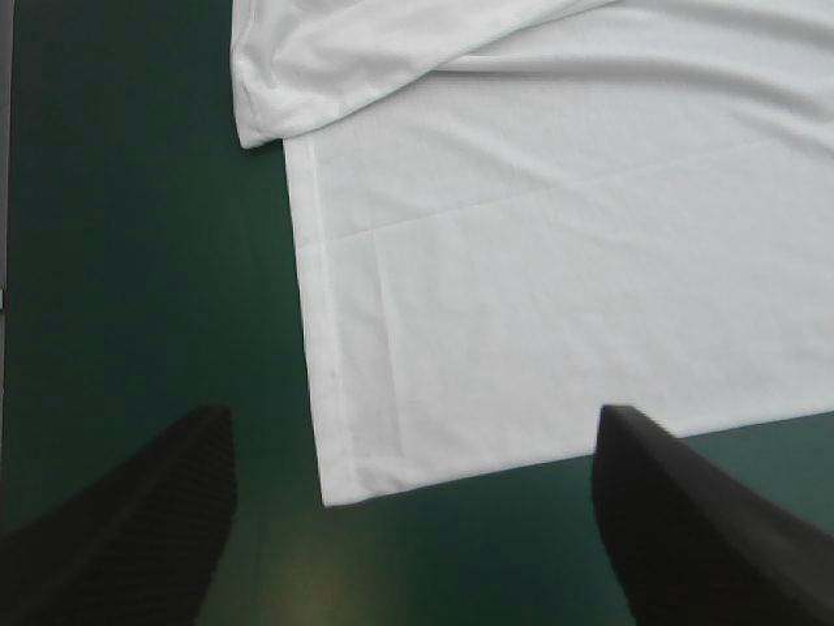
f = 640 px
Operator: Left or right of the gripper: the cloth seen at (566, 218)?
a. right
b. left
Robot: a
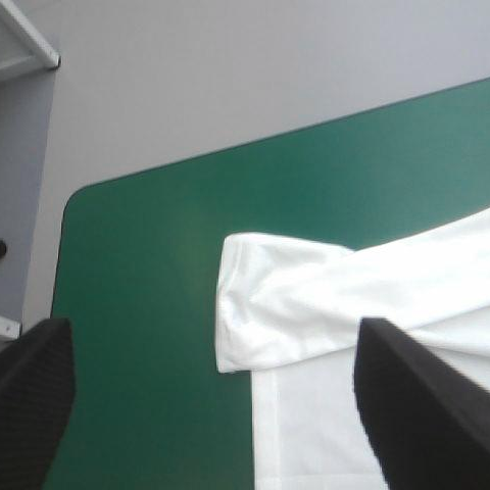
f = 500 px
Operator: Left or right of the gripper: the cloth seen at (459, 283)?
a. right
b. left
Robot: a
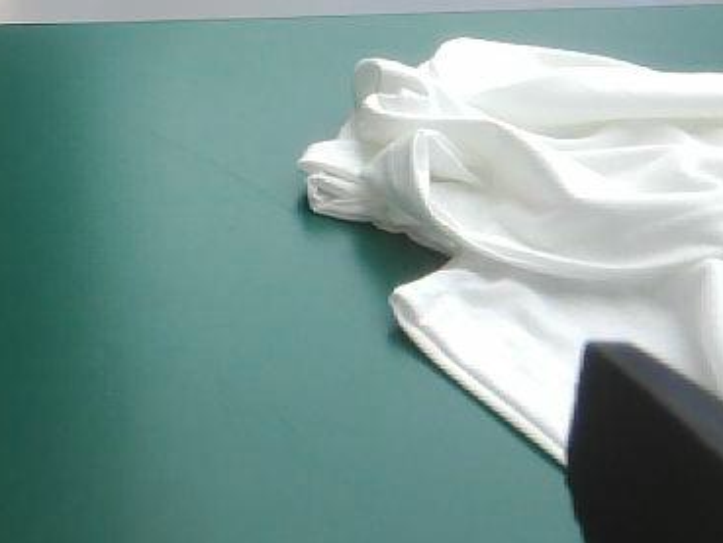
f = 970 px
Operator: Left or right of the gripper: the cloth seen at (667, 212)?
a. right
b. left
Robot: a
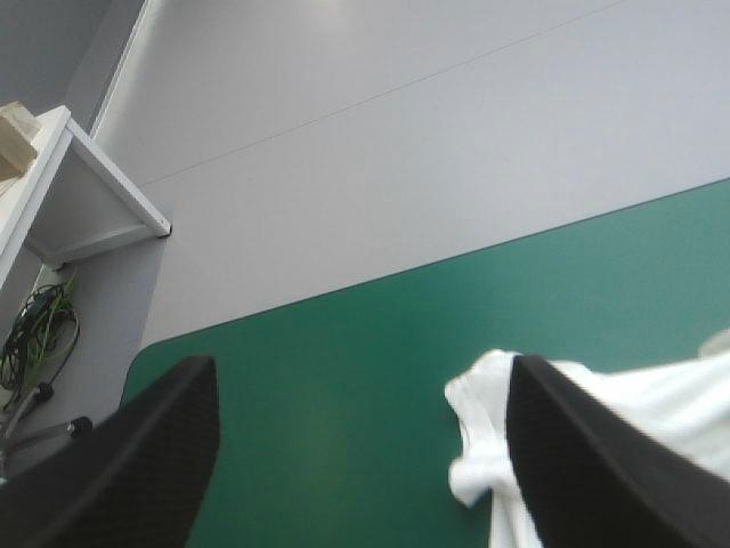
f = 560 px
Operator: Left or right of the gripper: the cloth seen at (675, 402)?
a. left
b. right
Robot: b
